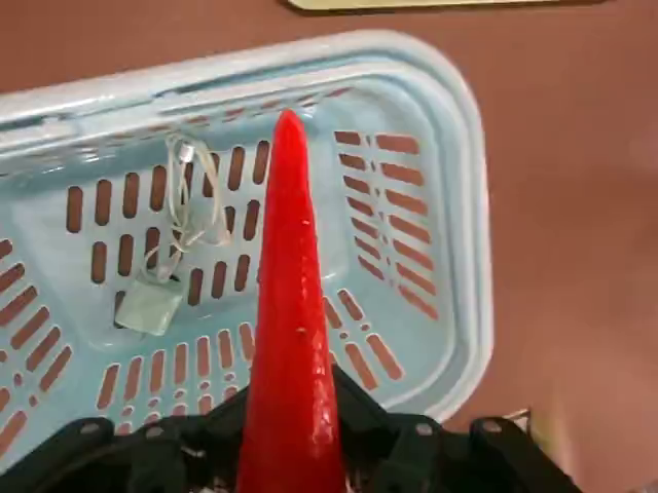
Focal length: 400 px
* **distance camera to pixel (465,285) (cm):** 23.1
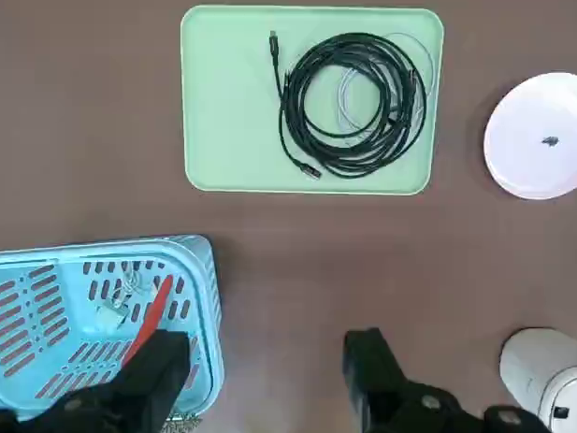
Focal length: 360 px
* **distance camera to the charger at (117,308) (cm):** 60.5
